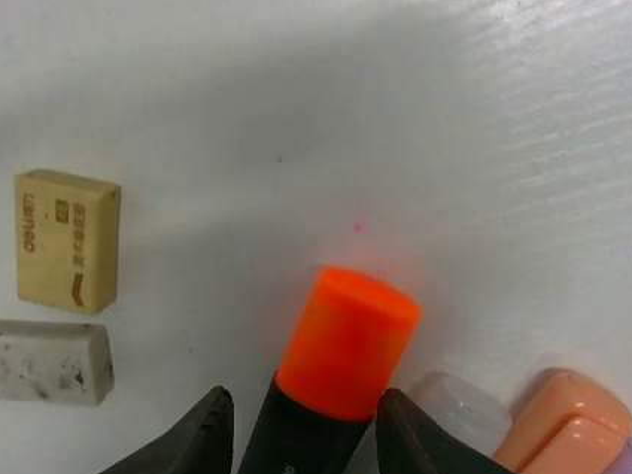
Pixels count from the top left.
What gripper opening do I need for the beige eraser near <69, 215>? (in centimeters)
About 2.3 cm.
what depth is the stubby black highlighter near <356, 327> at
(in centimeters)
About 13.2 cm.
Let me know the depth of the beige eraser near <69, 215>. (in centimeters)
13.5 cm, roughly.
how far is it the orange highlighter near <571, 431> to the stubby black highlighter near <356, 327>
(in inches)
Just about 2.2 in.
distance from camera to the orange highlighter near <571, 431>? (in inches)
The orange highlighter near <571, 431> sits about 5.4 in away.
